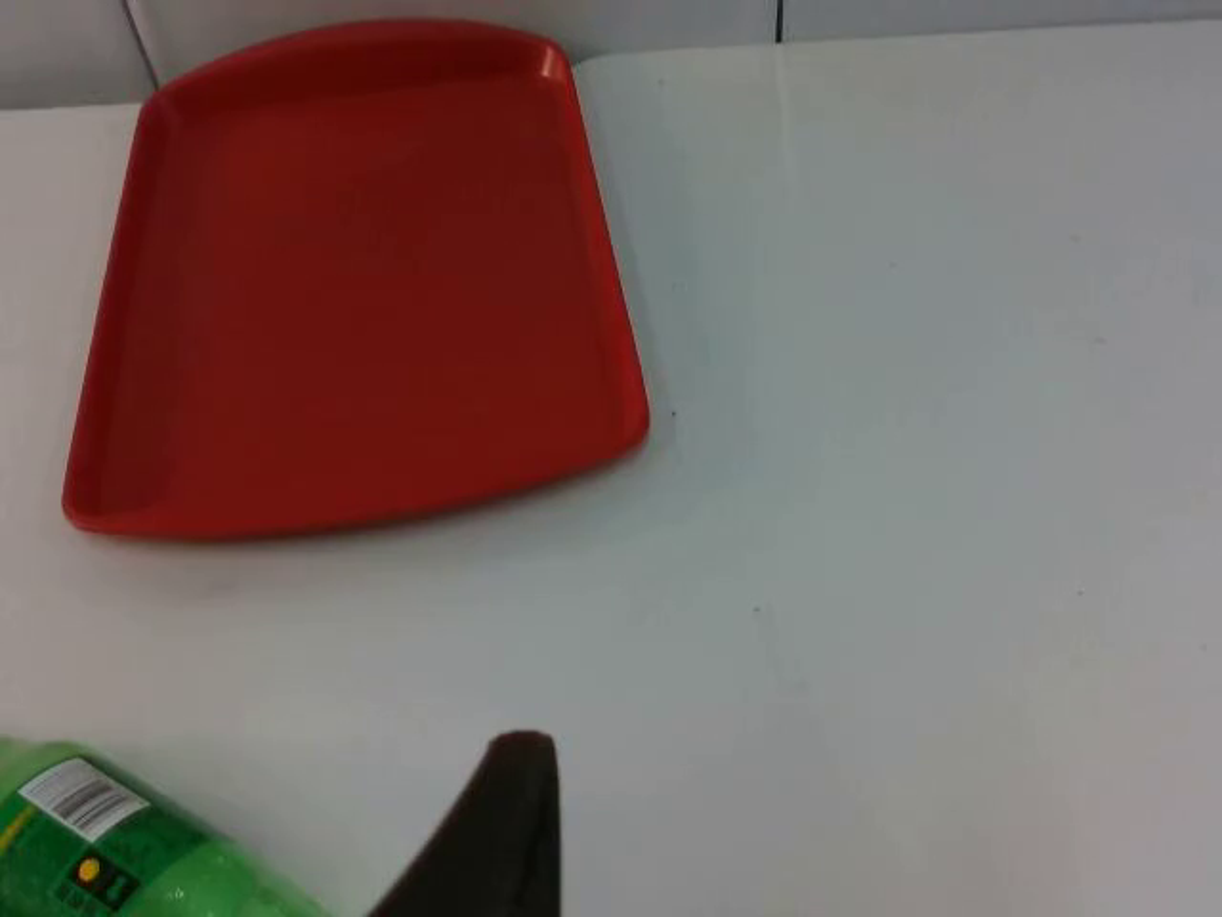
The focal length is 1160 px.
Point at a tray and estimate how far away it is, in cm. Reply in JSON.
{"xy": [346, 268], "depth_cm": 60.7}
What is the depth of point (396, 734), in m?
0.433
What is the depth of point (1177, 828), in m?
0.391
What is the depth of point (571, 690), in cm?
44.0
